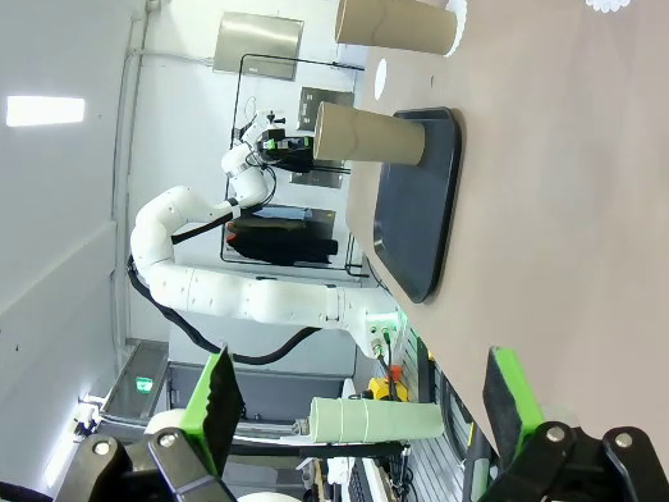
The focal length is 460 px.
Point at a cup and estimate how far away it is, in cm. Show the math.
Pixel: (353, 135)
Edge pixels: (317, 130), (424, 140)
Apparent size = sqrt((424 - 317)**2 + (140 - 130)**2) = 107 px
Real size ~ 15.9 cm
Distance from the camera = focal length * real size / apparent size = 460 * 15.9 / 107 = 68.4 cm
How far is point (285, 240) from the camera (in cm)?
438.1
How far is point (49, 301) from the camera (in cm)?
280.5
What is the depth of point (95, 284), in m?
3.736
